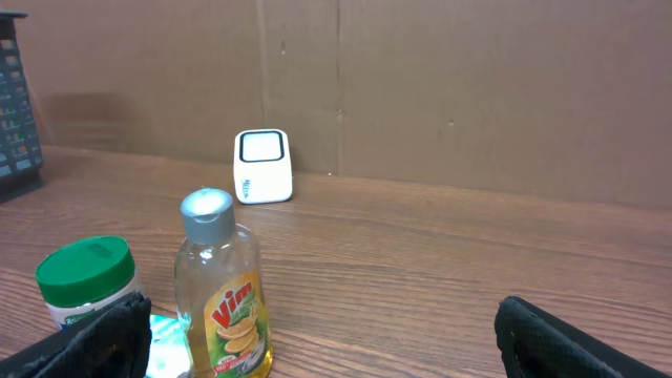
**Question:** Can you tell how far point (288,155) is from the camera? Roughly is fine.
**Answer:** 56 cm

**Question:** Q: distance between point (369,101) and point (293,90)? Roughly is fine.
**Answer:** 14 cm

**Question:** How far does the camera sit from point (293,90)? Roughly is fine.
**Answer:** 62 cm

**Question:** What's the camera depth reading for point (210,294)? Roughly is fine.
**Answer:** 22 cm

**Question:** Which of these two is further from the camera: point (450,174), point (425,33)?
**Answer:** point (450,174)

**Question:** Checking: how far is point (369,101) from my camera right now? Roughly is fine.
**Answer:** 59 cm

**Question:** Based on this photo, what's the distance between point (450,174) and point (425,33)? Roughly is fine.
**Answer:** 24 cm

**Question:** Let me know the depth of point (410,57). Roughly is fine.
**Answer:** 54 cm

